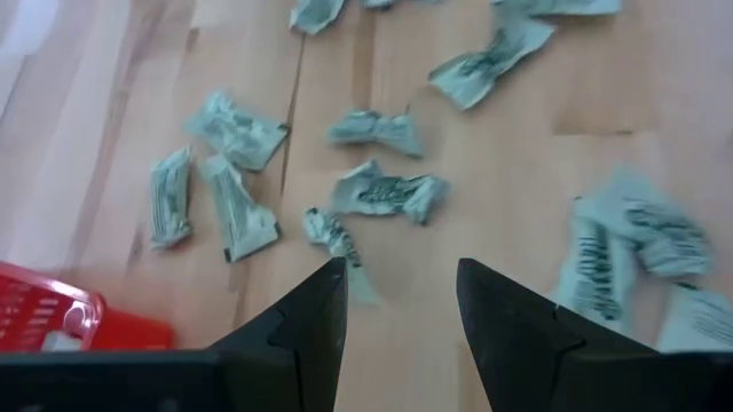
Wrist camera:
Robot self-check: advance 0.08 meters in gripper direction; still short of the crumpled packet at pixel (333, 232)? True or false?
false
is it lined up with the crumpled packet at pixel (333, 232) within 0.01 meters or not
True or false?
false
